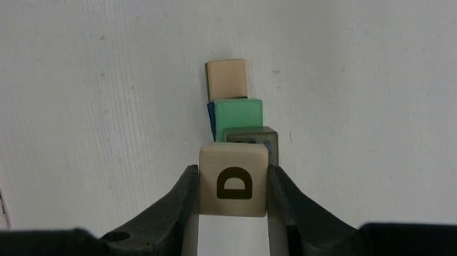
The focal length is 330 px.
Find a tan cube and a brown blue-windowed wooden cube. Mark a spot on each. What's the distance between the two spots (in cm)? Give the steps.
Tan cube: pixel (232, 166), depth ~ 13.9 cm
Brown blue-windowed wooden cube: pixel (266, 136), depth ~ 17.5 cm
Difference in the image plane ~ 2.0 cm
Depth difference = 17.5 - 13.9 = 3.6 cm
Distance = sqrt(difference in the image plane**2 + depth difference**2) = sqrt(2.0**2 + 3.6**2) = 4.1 cm
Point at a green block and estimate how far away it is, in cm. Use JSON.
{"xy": [234, 113], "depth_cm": 20.4}
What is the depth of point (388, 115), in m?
0.323
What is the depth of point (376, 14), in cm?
31.1
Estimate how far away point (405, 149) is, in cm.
32.9
